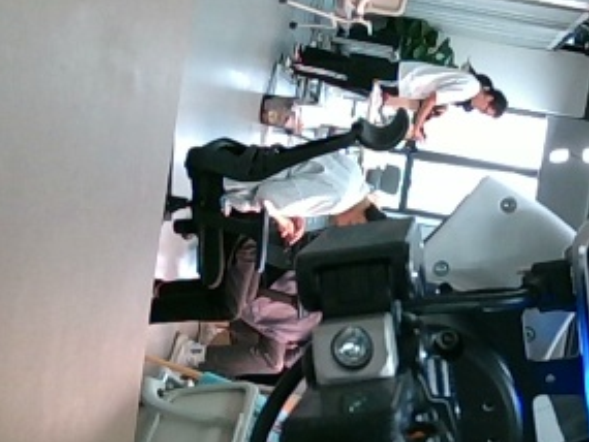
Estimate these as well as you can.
The difference in camera distance, the spot at pixel (46, 186) minus the spot at pixel (435, 403), is 88 cm.
The vector from the spot at pixel (492, 428) to the spot at pixel (46, 186) has a length of 88 cm.
The camera sees the spot at pixel (58, 391) at a depth of 118 cm.
The depth at the spot at pixel (156, 160) is 145 cm.
The range from the camera to the spot at pixel (492, 428) is 27 cm.
From the viewpoint of this photo, the spot at pixel (106, 108) is 121 cm away.
